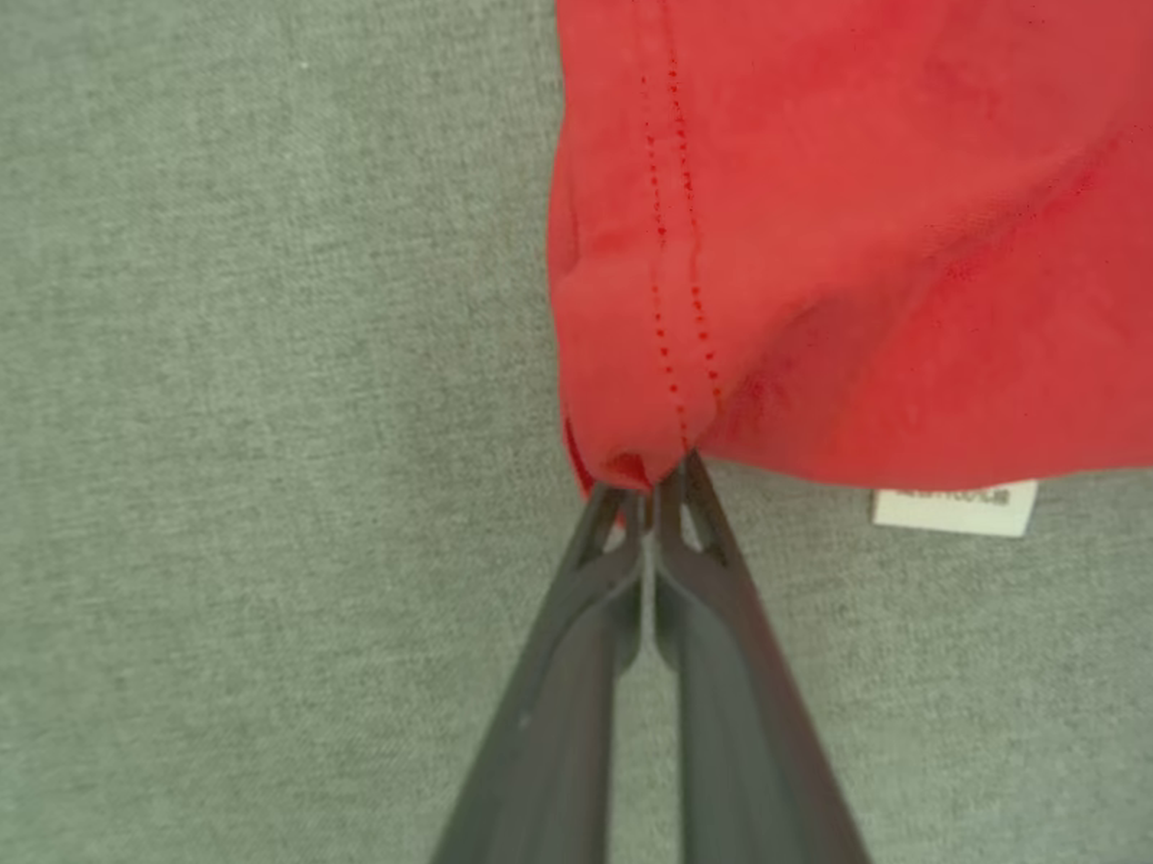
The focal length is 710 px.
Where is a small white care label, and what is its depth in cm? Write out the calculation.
Location: (956, 508)
Opposite edges: (869, 509), (1032, 509)
Span in the image = 1032 − 869 = 163 px
Actual span ≈ 2.6 cm
Distance from the camera = focal length × actual span / span in the image = 710 × 2.6 / 163 = 11.3 cm
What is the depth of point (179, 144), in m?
0.116
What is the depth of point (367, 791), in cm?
11.5
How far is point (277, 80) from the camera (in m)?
0.116
